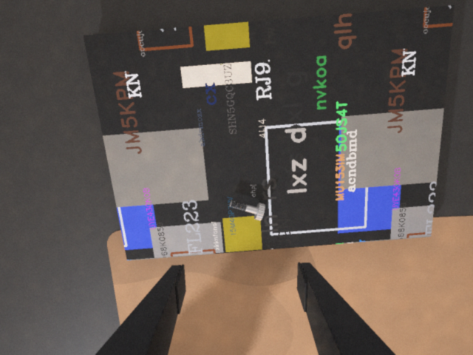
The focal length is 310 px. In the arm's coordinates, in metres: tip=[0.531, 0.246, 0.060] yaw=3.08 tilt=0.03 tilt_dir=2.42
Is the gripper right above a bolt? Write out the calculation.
Bolt: pixel (250, 208)
Spot straight below the gripper: (237, 218)
Gap right in the image ≈ 0.006 m
Gap up in the image ≈ 0.008 m
Image right, in the arm's axes = (cos(yaw), sin(yaw)) = (cos(3.08), sin(3.08)) = (-0.998, 0.062)
Image up, in the arm's axes = (-sin(yaw), cos(yaw)) = (-0.062, -0.998)
Move = gap right × image right + gap up × image up = 0.006 × (-0.998, 0.062) + 0.008 × (-0.062, -0.998) = (-0.006, -0.008) m
New position = tip + move = (0.531, 0.246) + (-0.006, -0.008) = (0.525, 0.238) m
Length of the move = √((-0.006)² + (-0.008)²) = 0.010 m
Lined up (within 0.02 m)? 0.010 < 0.02, so yes
